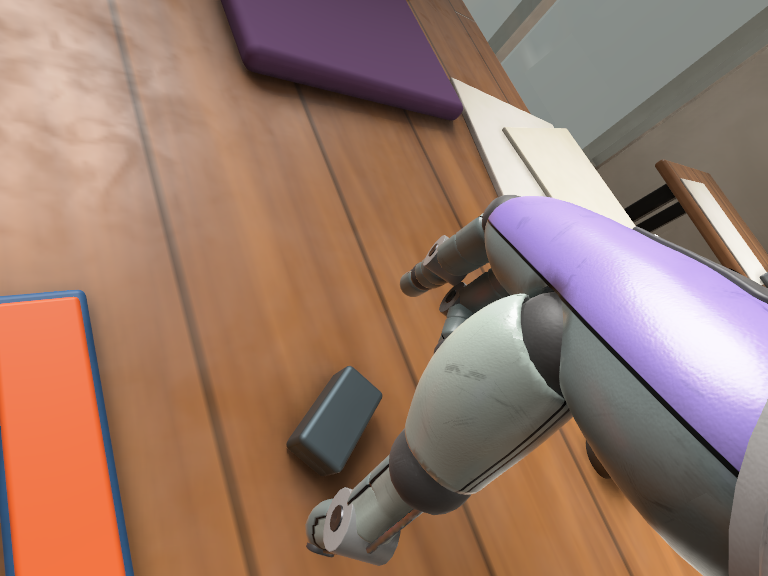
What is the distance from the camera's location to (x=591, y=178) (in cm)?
58.3

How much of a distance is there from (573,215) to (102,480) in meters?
0.169

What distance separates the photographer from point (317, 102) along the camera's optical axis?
331mm

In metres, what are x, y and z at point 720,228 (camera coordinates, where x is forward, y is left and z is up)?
(1.125, -0.936, 0.165)

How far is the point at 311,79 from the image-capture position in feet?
1.058

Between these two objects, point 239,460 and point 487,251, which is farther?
point 239,460

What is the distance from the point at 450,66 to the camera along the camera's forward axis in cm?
51.9

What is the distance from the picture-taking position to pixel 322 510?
0.129 meters

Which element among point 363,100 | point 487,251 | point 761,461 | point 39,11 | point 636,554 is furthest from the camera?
point 363,100

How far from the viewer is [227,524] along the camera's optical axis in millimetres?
168

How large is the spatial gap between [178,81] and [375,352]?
0.214 metres

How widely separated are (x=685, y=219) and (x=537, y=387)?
102.85 inches

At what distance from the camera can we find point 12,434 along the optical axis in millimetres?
132

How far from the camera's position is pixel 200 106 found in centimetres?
26.1

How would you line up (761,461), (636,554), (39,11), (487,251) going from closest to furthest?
1. (761,461)
2. (487,251)
3. (39,11)
4. (636,554)

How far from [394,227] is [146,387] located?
0.199 metres

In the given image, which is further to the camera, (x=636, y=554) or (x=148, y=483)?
(x=636, y=554)

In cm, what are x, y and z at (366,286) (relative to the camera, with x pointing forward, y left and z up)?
(26.9, 1.2, 0.1)

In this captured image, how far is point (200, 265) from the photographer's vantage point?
0.695 ft

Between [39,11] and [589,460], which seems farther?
[589,460]

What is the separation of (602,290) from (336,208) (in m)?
0.235

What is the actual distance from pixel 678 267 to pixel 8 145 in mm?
260

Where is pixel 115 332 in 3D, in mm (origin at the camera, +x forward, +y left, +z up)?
(177, 117, -19)
